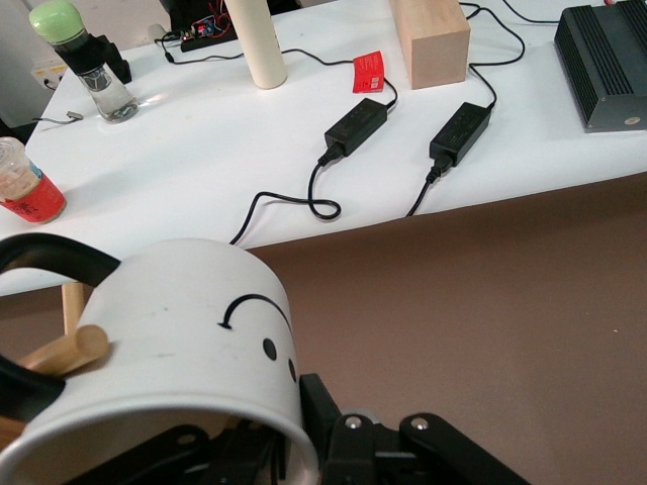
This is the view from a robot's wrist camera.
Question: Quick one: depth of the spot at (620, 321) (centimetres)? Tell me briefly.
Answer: Estimated at 40.3 centimeters.

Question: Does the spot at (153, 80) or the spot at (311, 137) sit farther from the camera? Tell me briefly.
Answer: The spot at (153, 80) sits farther back.

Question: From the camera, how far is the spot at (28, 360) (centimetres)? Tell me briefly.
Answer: Maybe 11.1 centimeters.

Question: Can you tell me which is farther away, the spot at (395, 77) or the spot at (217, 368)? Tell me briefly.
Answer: The spot at (395, 77) is the farther one.

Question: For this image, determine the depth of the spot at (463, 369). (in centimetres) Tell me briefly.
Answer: Estimated at 40.4 centimeters.

